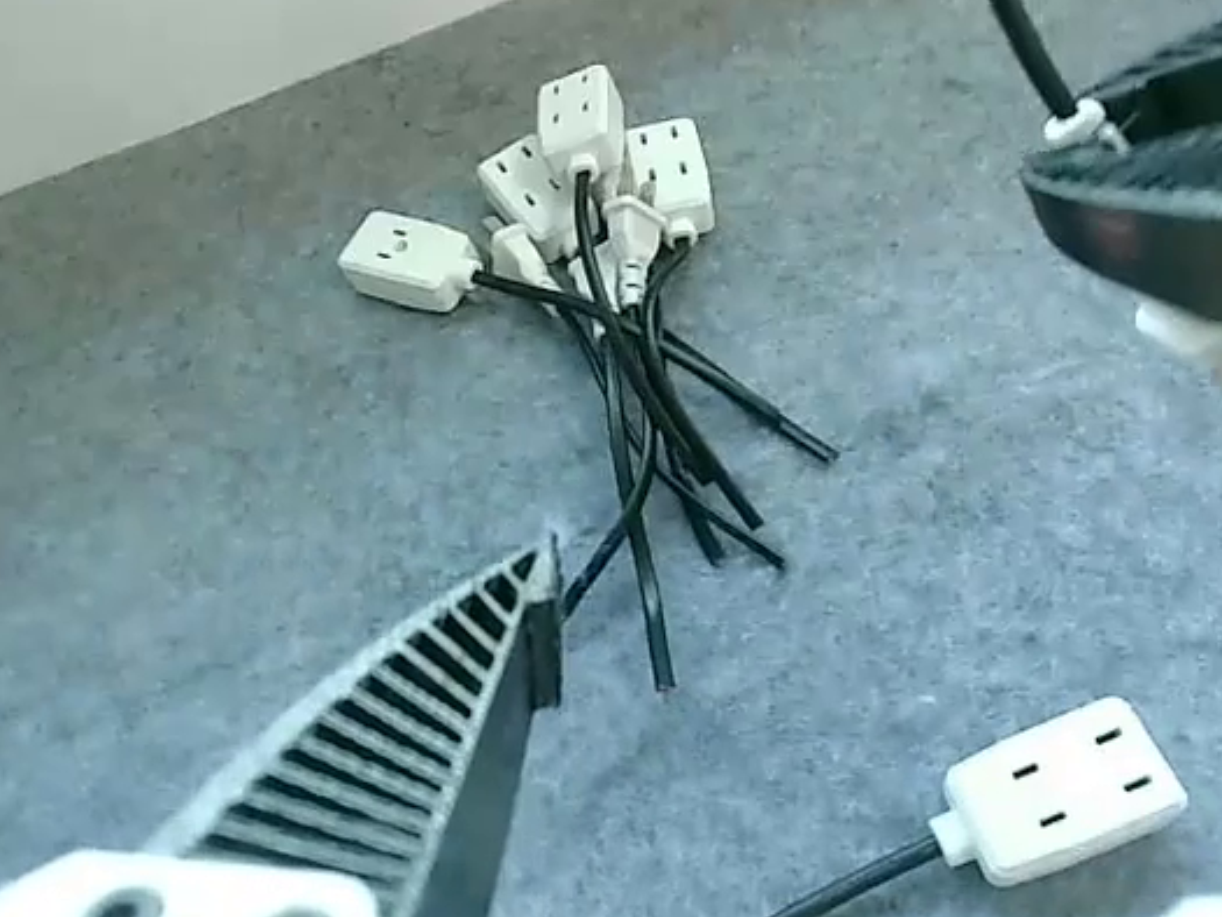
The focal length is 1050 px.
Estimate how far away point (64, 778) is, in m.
0.327
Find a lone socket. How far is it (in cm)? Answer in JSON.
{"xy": [1062, 790], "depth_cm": 24.9}
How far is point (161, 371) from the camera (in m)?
0.414
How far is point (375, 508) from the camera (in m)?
0.356
